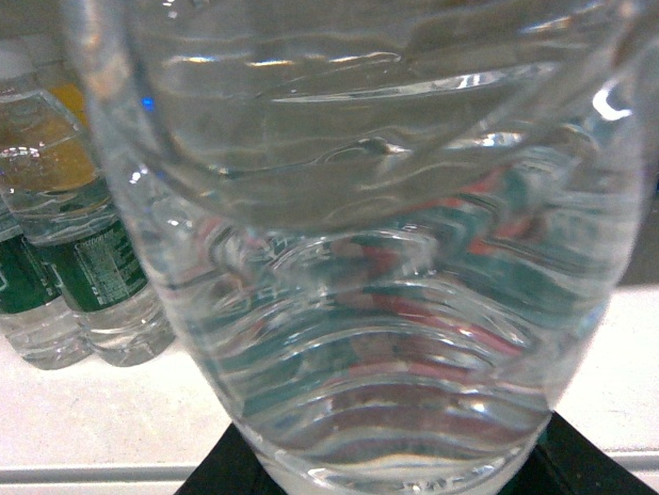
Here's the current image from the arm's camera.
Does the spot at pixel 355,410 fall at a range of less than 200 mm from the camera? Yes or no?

yes

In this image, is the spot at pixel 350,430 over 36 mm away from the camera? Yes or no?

yes

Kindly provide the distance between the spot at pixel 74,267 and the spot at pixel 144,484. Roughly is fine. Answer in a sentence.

The distance is about 138 mm.

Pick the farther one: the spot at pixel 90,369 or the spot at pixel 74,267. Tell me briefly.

Probably the spot at pixel 90,369.

